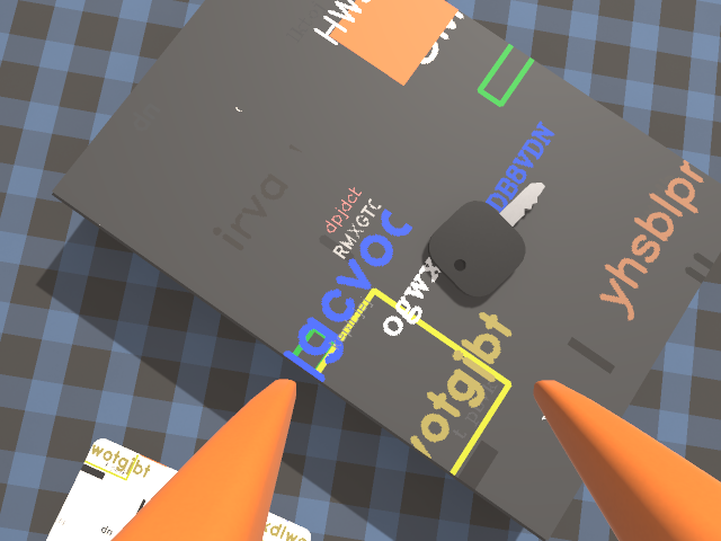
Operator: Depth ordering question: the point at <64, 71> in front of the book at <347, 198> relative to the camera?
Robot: No
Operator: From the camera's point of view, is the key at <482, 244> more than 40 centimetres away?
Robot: No
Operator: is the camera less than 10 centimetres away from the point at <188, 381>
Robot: No
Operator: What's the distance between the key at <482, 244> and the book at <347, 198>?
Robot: 4.8 centimetres
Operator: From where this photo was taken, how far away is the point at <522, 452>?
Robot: 15.0 centimetres
